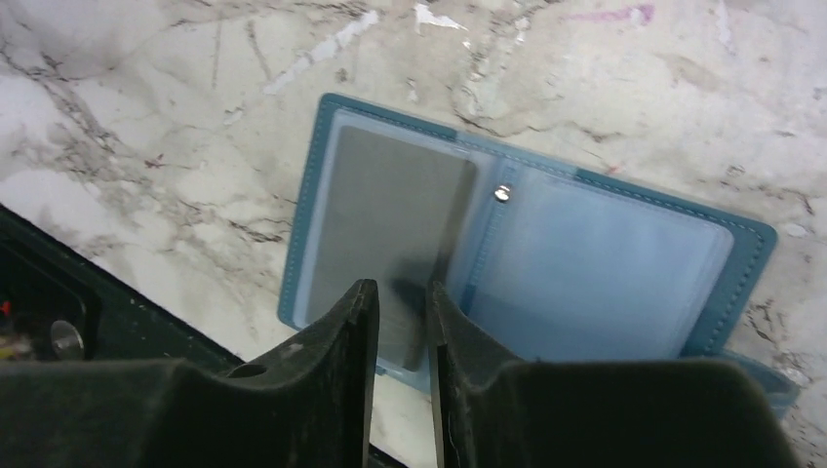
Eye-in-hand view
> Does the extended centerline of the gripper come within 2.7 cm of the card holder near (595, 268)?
no
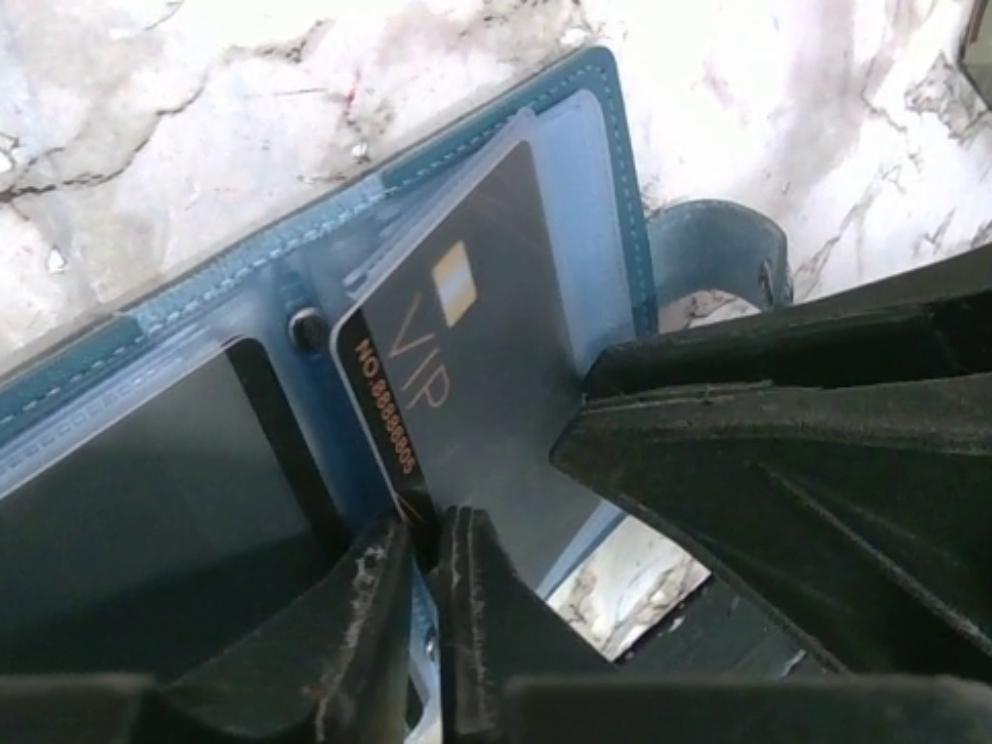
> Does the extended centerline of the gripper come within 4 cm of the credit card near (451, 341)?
yes
